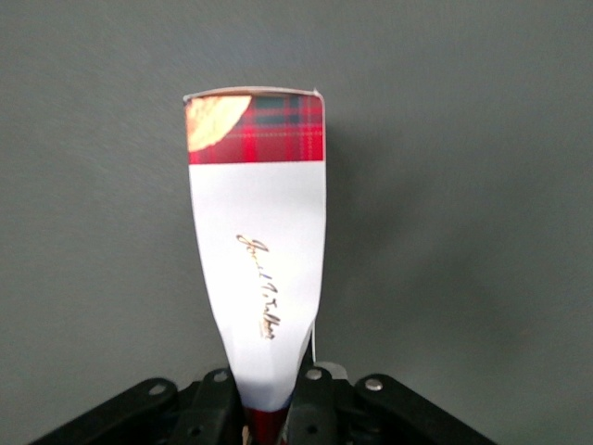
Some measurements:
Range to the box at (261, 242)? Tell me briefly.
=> Its depth is about 4.3 inches.
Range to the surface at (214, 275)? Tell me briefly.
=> Its depth is about 4.4 inches.
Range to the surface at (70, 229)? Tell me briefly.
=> Its depth is about 8.1 inches.
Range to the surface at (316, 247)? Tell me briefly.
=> Its depth is about 4.4 inches.
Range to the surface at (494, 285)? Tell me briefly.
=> Its depth is about 8.4 inches.
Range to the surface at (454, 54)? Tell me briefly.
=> Its depth is about 7.4 inches.
